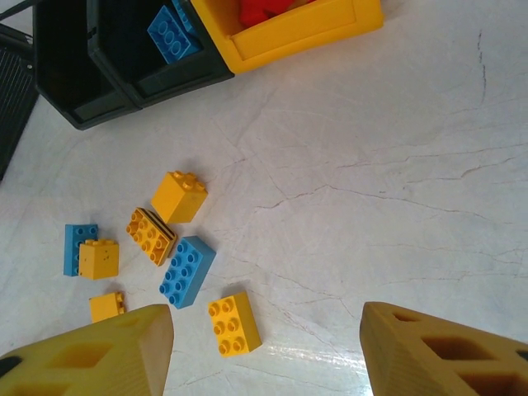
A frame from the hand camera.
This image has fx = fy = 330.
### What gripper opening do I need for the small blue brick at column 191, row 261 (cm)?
3.4 cm

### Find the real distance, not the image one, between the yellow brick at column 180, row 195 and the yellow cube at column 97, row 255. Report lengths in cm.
15.4 cm

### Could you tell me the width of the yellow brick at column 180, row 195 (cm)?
4.4 cm

